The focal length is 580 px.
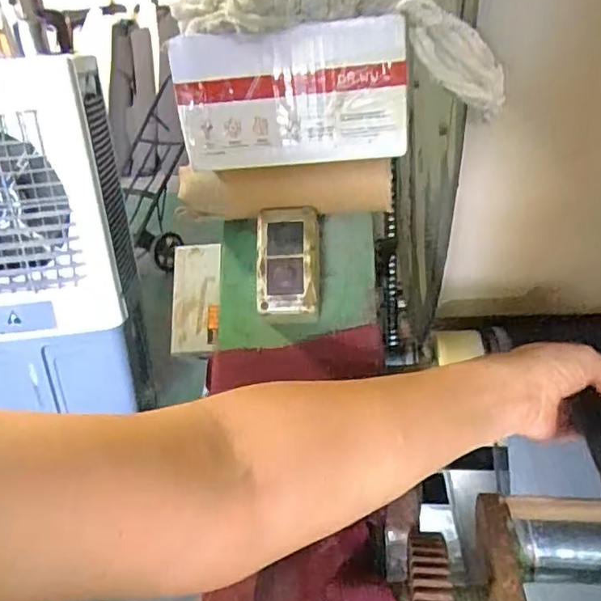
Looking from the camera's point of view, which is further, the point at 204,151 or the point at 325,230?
the point at 325,230

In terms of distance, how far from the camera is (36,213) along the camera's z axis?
2.01 metres

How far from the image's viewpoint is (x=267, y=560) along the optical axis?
0.29 m

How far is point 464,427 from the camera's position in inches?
14.87

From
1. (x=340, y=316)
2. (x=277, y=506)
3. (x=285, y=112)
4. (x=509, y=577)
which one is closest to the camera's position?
(x=277, y=506)

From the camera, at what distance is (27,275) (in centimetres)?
209.2

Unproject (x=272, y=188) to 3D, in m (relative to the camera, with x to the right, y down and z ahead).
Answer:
(-0.020, -0.081, 0.411)

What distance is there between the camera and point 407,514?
34.2 centimetres

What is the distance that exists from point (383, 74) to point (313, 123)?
5.1cm

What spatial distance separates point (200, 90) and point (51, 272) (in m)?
1.93

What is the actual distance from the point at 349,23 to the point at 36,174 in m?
1.88

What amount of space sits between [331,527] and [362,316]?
0.15 meters

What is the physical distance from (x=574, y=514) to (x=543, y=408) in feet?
0.28

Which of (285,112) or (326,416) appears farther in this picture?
(285,112)

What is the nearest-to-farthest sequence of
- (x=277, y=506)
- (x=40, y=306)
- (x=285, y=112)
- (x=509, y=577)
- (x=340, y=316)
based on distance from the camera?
(x=277, y=506) → (x=509, y=577) → (x=285, y=112) → (x=340, y=316) → (x=40, y=306)

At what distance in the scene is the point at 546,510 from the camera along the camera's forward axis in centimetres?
35.9

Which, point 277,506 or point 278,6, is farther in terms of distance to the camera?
point 278,6

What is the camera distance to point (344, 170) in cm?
39.1

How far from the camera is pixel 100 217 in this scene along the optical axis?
2.08 meters

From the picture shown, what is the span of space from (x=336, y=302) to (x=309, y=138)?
125 millimetres

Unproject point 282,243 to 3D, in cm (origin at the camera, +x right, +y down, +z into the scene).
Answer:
(-1.3, -4.0, 40.2)

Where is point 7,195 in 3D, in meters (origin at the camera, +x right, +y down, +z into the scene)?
(-1.030, -0.370, 1.985)

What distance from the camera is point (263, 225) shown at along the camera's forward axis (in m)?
0.41
